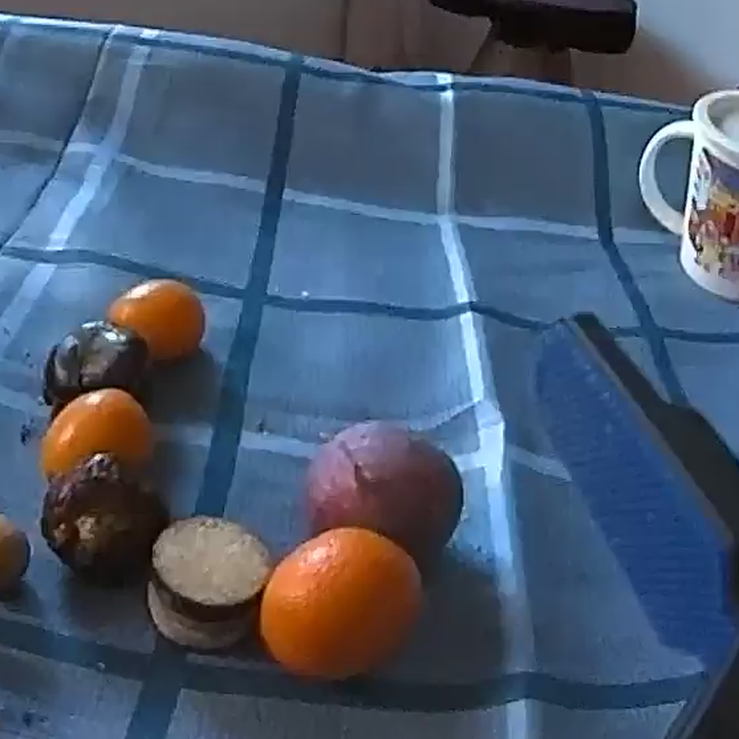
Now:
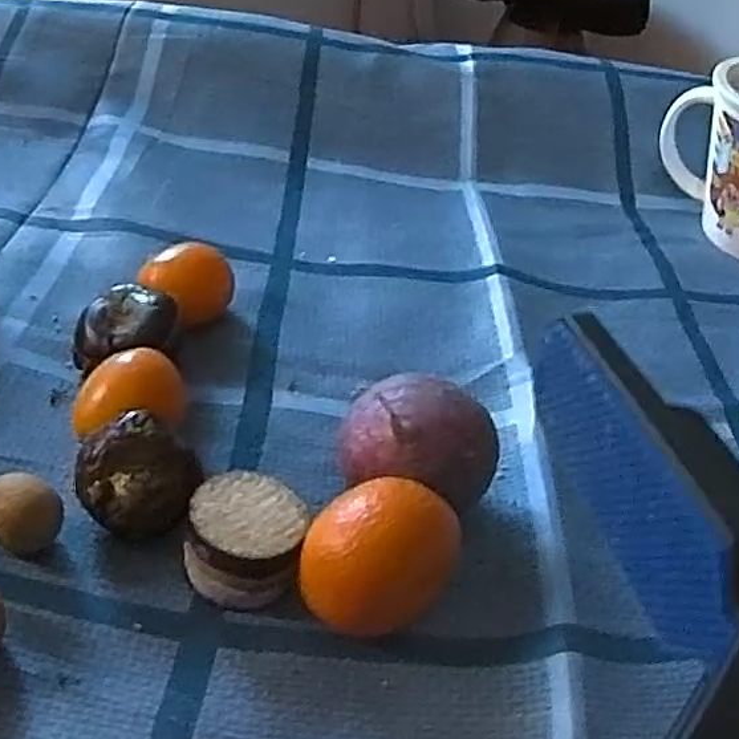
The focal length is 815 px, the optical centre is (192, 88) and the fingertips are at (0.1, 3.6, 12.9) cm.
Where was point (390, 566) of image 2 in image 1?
[351, 615]
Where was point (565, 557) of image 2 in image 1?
[527, 604]
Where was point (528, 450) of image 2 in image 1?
[495, 494]
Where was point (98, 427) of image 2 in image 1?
[65, 470]
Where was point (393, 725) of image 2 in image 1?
out of view
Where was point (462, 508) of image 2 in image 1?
[423, 559]
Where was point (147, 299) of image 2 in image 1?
[117, 337]
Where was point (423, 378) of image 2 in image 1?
[389, 427]
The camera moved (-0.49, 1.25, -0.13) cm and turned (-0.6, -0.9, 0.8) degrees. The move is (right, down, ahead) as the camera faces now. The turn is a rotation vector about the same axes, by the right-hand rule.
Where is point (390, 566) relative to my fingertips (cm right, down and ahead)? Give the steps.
In image 1: (351, 615)
Lens distortion: too large to triangulate
Estimated depth ≈ 17.6 cm
Right of the camera ≈ 5.0 cm
Down from the camera ≈ 12.1 cm
Offset = (right, down, depth) − fingertips = (5.0, 12.1, 17.6) − (0.1, 3.6, 12.9) = (4.9, 8.5, 4.7) cm
Between the fingers? no
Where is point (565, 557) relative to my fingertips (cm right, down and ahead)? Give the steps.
In image 1: (527, 604)
Lens distortion: too large to triangulate
Estimated depth ≈ 20.2 cm
Right of the camera ≈ 11.6 cm
Down from the camera ≈ 14.5 cm
Offset = (right, down, depth) − fingertips = (11.6, 14.5, 20.2) − (0.1, 3.6, 12.9) = (11.5, 10.9, 7.3) cm
Between the fingers? no
